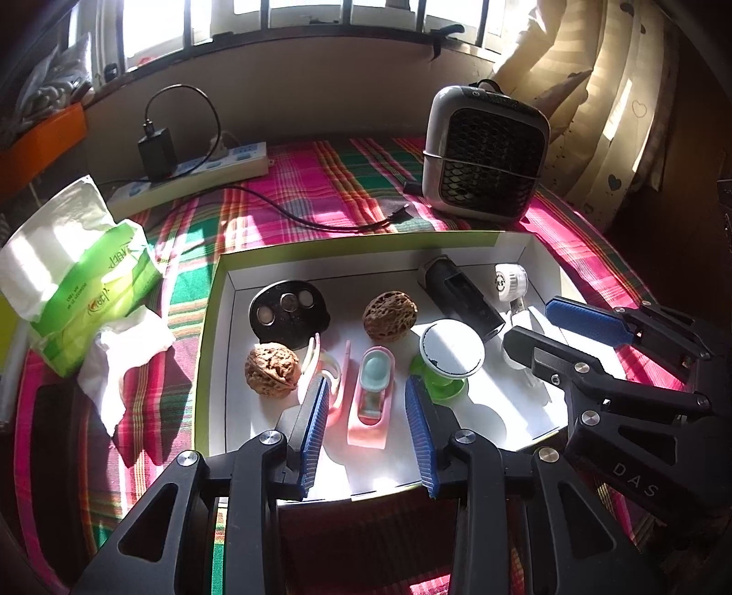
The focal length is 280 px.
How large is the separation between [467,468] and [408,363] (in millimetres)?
95

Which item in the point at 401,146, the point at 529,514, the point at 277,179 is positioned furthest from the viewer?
the point at 401,146

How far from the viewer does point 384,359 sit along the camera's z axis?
136mm

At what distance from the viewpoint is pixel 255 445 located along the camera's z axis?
7.3cm

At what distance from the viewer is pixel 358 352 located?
164 millimetres

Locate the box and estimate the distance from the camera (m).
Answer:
(214, 330), 0.141 m

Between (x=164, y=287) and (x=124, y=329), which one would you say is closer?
(x=124, y=329)

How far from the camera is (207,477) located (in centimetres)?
6.2

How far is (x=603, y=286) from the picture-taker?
225 mm

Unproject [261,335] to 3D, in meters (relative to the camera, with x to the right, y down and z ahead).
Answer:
(-0.058, 0.013, 0.148)

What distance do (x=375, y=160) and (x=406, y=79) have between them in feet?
0.756

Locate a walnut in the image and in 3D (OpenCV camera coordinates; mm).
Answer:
(272, 370), at (-45, 28, 129)

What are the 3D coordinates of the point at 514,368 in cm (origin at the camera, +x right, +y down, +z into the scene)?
(9.5, 3.6, 16.1)

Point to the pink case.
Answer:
[369, 403]

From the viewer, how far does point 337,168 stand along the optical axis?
0.328 m

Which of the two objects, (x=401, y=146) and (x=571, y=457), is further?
(x=401, y=146)

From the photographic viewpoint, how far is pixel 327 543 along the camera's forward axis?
0.326 ft

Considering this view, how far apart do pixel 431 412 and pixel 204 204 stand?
316 mm

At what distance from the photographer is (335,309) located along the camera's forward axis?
18.2cm

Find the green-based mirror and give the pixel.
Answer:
(451, 354)

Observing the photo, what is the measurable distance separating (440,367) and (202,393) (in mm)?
111
